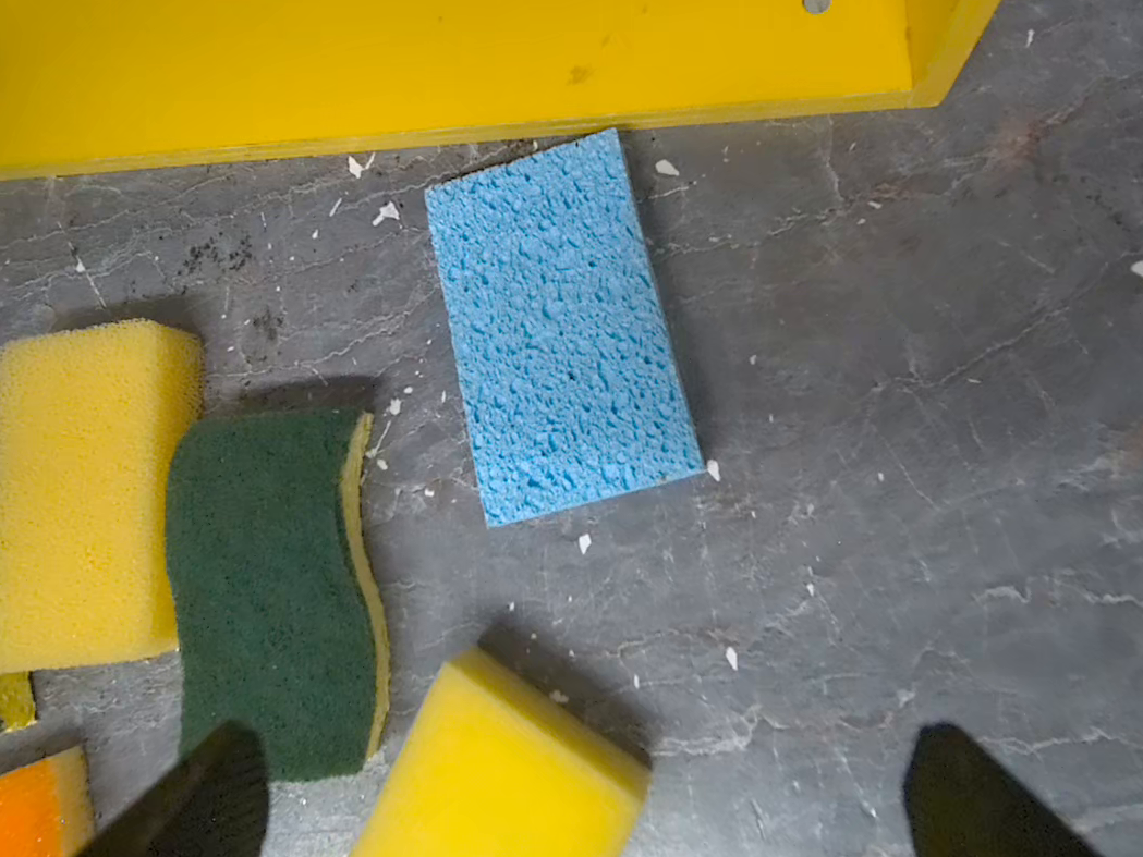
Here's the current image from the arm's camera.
**Question:** Please estimate the real-world length of the light blue sponge at pixel (x=580, y=420), taking its longest visible dimension. In centimetres, please. No need to be exact.
**Answer:** Approximately 12 centimetres.

**Question:** Would the light blue sponge at pixel (x=580, y=420) make it through a 20 centimetres-wide passage? True or false?
**Answer:** true

**Question:** distance the plain yellow rectangular foam sponge at pixel (x=507, y=810) and the light blue sponge at pixel (x=580, y=420)
In centimetres, please. No need to be exact.
**Answer:** roughly 11 centimetres

